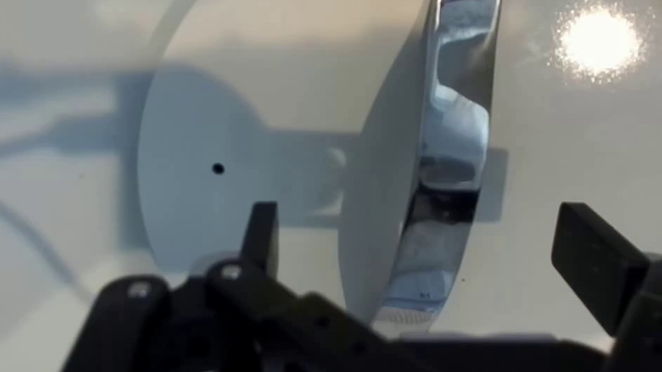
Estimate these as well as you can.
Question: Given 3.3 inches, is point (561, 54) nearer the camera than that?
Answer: Nope

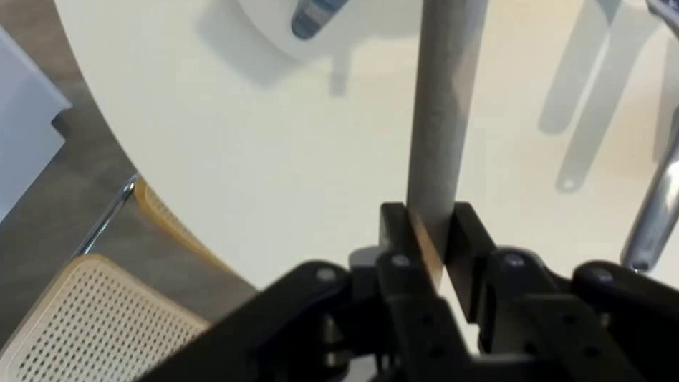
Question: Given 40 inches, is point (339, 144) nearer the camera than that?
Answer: Yep

